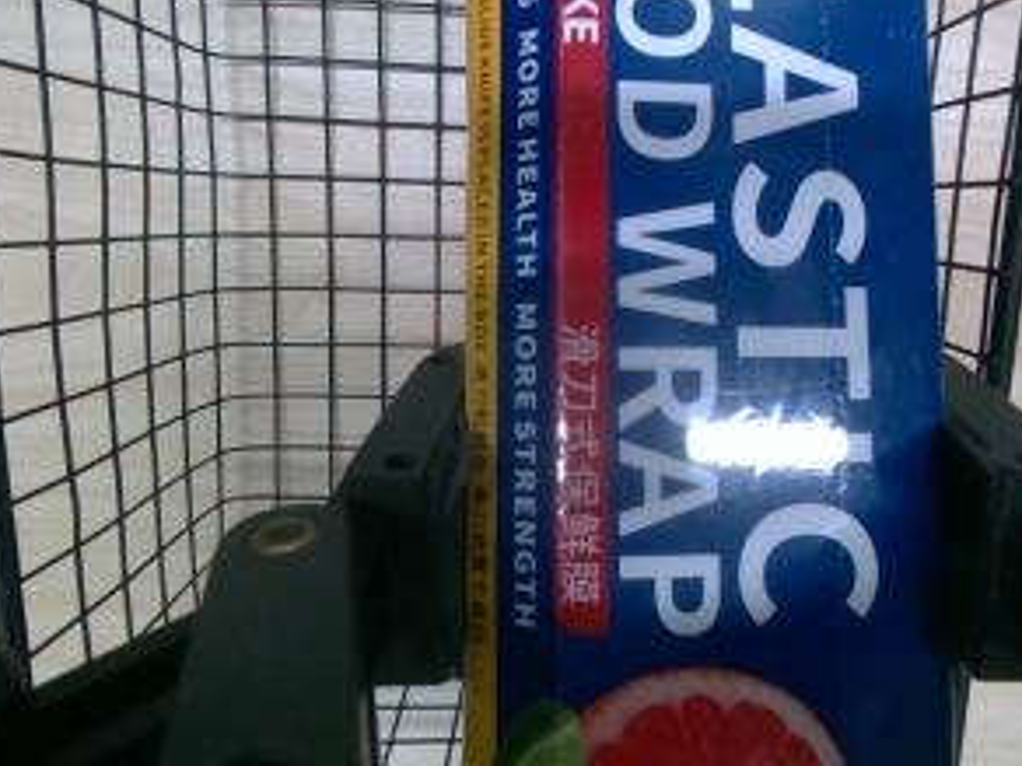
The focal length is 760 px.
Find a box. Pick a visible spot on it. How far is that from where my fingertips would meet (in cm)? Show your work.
Where the fingertips would meet: pixel (674, 397), depth: about 11.4 cm
Box: pixel (705, 403), depth: about 7.5 cm
Forward = object depth - fingertip depth = 7.5 - 11.4 = -3.9 cm
Right of the fingertips: about 0.0 cm
Down from the fingertips: about -0.2 cm
Straight-line distance = sqrt(forward^2 + right^2 + down^2) = sqrt((-3.9)^2 + 0.0^2 + (-0.2)^2) = 3.9 cm
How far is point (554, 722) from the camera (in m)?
0.072
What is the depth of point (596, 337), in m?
0.074
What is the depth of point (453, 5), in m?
0.171
